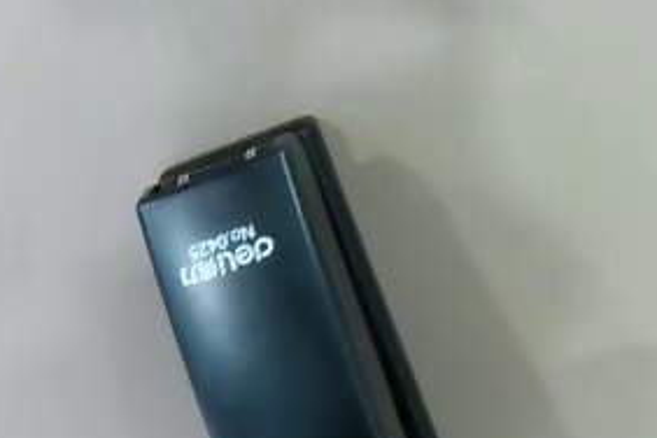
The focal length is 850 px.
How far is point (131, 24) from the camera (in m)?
0.156
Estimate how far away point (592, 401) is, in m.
0.184
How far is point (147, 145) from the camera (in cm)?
16.4
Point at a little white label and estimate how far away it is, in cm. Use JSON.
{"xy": [241, 248], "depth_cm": 13.0}
